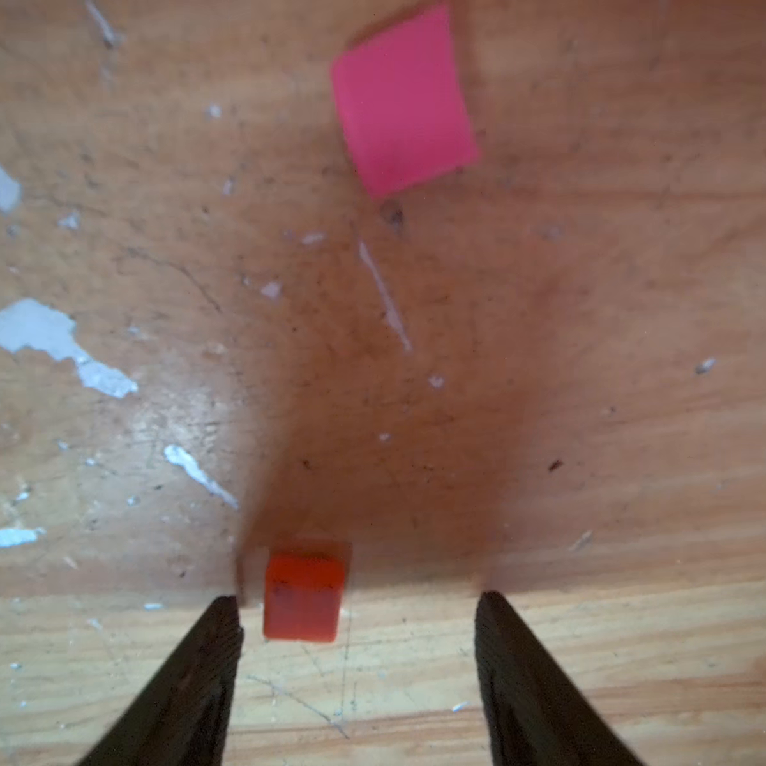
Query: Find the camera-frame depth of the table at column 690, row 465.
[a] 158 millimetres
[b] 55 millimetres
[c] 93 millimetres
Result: [c] 93 millimetres
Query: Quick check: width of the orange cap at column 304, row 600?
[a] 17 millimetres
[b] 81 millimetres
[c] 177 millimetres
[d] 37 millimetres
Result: [a] 17 millimetres
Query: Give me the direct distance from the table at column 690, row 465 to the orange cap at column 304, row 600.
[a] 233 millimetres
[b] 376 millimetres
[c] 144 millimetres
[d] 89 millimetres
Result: [d] 89 millimetres
